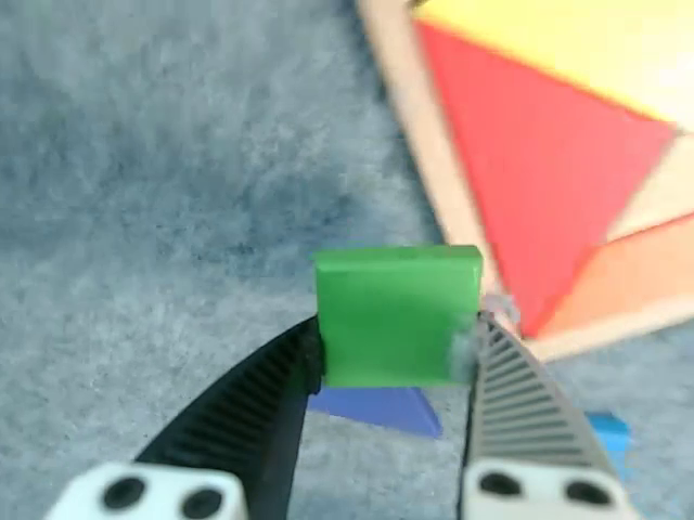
(1) Say the depth of the spot at pixel [357, 311].
Solution: The camera sees the spot at pixel [357, 311] at a depth of 11.5cm.
(2) Say the depth of the spot at pixel [620, 157].
Solution: The camera sees the spot at pixel [620, 157] at a depth of 12.1cm.
(3) Say the depth of the spot at pixel [207, 76].
Solution: The camera sees the spot at pixel [207, 76] at a depth of 12.5cm.
(4) Say the depth of the spot at pixel [287, 431].
Solution: The camera sees the spot at pixel [287, 431] at a depth of 9.9cm.
(5) Say the depth of the spot at pixel [271, 273].
Solution: The camera sees the spot at pixel [271, 273] at a depth of 15.3cm.
(6) Say the depth of the spot at pixel [338, 415].
Solution: The camera sees the spot at pixel [338, 415] at a depth of 16.7cm.
(7) How much distance lies between the spot at pixel [287, 431] and the spot at pixel [338, 415], point to point?
Solution: Straight-line distance, the spot at pixel [287, 431] to the spot at pixel [338, 415]: 7.1cm.
